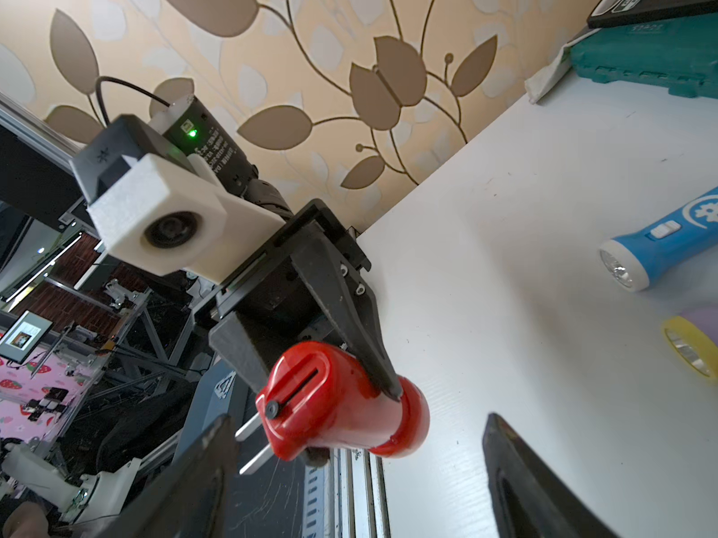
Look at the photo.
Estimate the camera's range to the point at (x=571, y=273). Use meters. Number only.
0.322
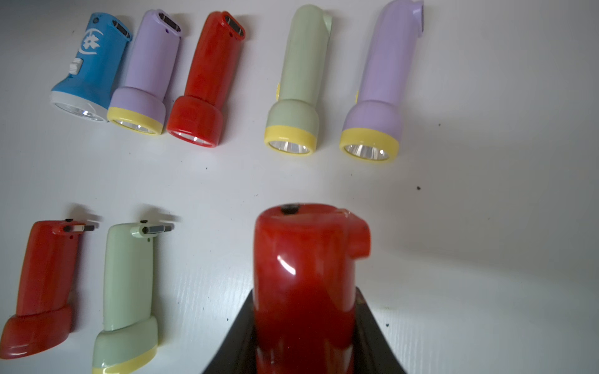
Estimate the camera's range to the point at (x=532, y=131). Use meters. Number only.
0.172
